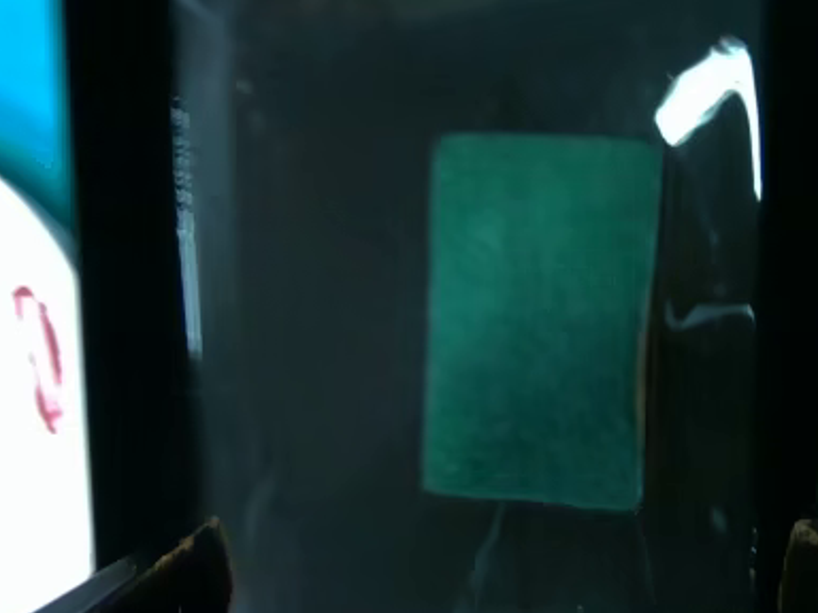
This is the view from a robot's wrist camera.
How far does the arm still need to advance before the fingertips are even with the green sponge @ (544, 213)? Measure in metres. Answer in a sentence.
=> Along where the gripper points, the separation between its tips and the green sponge @ (544, 213) is 0.089 metres.
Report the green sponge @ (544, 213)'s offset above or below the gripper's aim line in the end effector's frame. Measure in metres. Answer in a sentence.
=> The gripper's vertical error to the green sponge @ (544, 213), expressed in its own frame, is 0.022 metres up.
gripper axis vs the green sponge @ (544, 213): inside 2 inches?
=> Yes.
